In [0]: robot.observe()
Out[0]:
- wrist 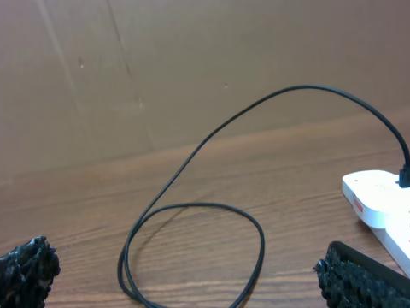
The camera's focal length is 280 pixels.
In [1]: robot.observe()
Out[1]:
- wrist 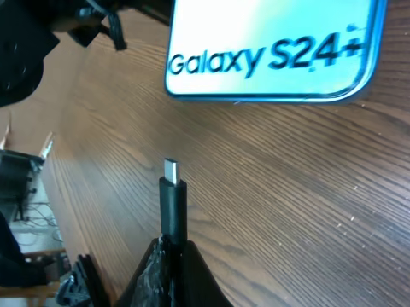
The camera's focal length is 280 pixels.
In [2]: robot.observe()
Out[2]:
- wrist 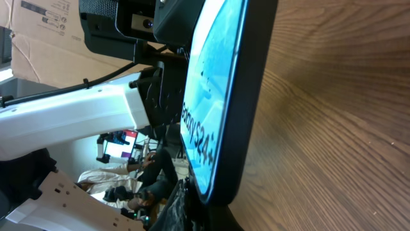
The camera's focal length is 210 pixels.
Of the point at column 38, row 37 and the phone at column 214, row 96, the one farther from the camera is the point at column 38, row 37.
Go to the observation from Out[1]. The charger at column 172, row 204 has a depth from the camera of 89 mm.
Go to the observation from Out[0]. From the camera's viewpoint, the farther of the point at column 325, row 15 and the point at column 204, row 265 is the point at column 325, row 15.
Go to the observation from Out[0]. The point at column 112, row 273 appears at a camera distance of 340 mm.
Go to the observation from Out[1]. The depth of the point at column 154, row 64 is 451 mm.
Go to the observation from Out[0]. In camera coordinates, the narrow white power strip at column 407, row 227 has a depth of 281 mm.
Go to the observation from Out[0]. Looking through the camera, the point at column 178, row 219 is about 408 mm away.
